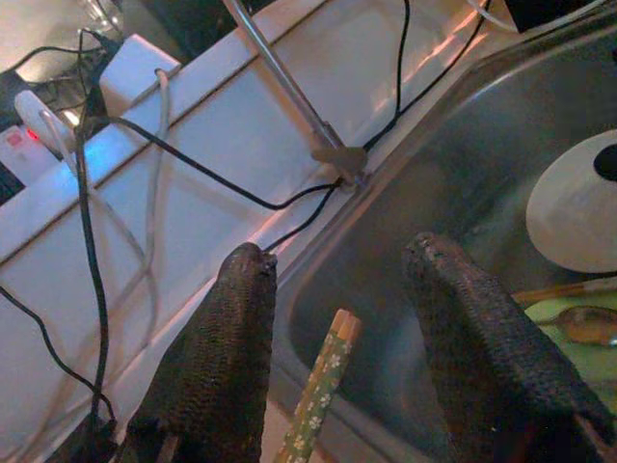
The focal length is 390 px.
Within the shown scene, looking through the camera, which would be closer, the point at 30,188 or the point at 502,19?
the point at 30,188

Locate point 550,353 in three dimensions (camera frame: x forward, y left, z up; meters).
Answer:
(0.061, -0.038, -0.019)

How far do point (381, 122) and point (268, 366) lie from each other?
0.56 meters

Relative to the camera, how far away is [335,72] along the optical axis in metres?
0.55

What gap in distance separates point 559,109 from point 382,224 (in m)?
0.27

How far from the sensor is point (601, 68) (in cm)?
42.9

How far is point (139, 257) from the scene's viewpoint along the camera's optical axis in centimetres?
42.7

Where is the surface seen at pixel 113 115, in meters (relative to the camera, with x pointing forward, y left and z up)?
(0.411, 0.210, 0.125)

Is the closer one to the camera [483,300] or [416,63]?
[483,300]

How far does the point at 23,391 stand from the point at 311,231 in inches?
13.44

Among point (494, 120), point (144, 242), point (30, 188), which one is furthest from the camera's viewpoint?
point (494, 120)

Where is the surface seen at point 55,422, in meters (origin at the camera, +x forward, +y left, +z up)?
(0.393, 0.259, -0.193)

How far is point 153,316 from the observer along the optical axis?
0.45 meters

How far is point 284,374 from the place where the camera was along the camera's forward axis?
0.32 m

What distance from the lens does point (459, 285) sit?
0.07 metres

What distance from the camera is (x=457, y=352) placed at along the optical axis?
0.07 metres

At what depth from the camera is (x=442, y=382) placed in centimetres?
7.3

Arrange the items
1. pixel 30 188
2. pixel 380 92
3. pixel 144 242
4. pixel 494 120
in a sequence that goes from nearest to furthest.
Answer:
pixel 30 188 → pixel 144 242 → pixel 494 120 → pixel 380 92

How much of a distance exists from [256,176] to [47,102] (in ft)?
0.80

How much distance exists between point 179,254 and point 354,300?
21.0 cm

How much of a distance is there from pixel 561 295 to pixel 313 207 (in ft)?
0.98

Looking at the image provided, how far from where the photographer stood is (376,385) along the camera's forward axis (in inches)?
16.47

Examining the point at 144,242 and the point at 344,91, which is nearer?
the point at 144,242
